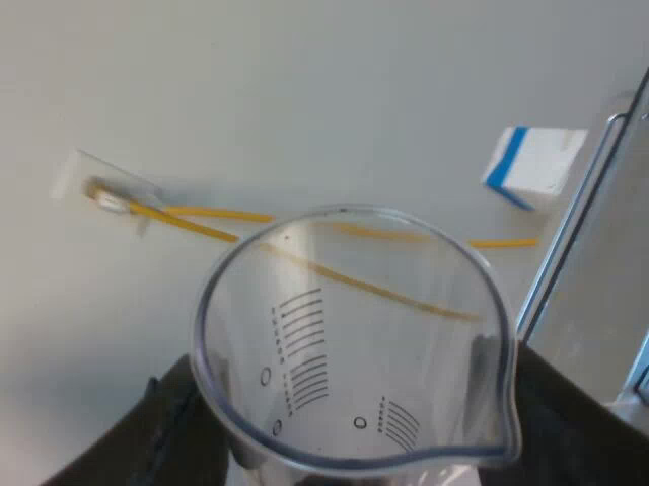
Q1. between the spot at pixel (29, 224) and the spot at pixel (436, 60) which is further from camera
A) the spot at pixel (436, 60)
B) the spot at pixel (29, 224)
A1. A

Q2. between the spot at pixel (491, 108) and the spot at pixel (30, 183) which is further from camera
A) the spot at pixel (30, 183)
B) the spot at pixel (491, 108)
A2. B

Q3. Please tell me the depth of the spot at pixel (515, 96) as seen from the camera.
A) 36.7 inches
B) 135.0 inches
C) 87.4 inches
D) 56.6 inches
A3. A

Q4. How long would a straight line from the spot at pixel (436, 60) to the spot at pixel (515, 96) be?
A) 2.5 inches
B) 0.6 inches
C) 5.3 inches
D) 1.2 inches
A4. C

Q5. distance the spot at pixel (115, 145) and the spot at pixel (30, 183)
A) 6.8 inches
B) 4.7 inches
C) 3.3 inches
A5. B

Q6. Checking: how far is the spot at pixel (115, 145) from my camera right now?
A) 33.8 inches
B) 50.9 inches
C) 76.6 inches
A6. A

Q7. How far apart are the spot at pixel (29, 224) and the spot at pixel (491, 108) in real space, point to point?
A) 27.7 inches
B) 18.1 inches
C) 42.5 inches
D) 11.8 inches
A7. A

